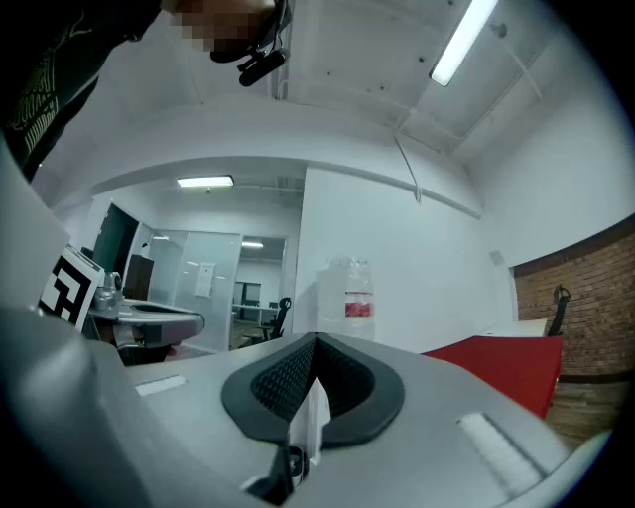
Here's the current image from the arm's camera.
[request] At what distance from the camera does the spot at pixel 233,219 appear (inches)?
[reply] 101.0 in.
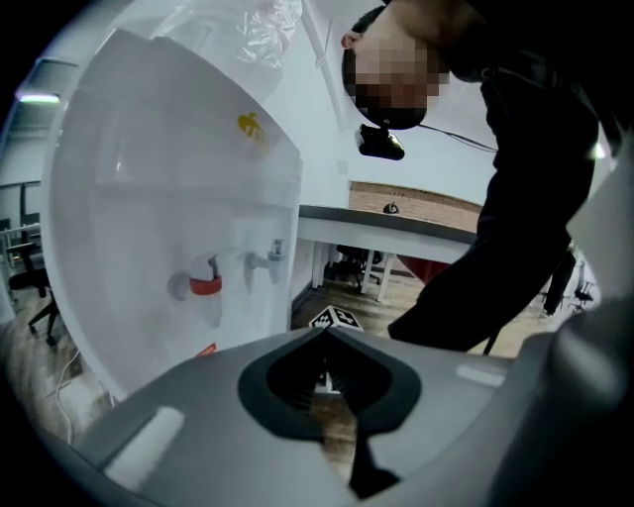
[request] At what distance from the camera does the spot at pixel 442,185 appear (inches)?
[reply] 62.8 in.
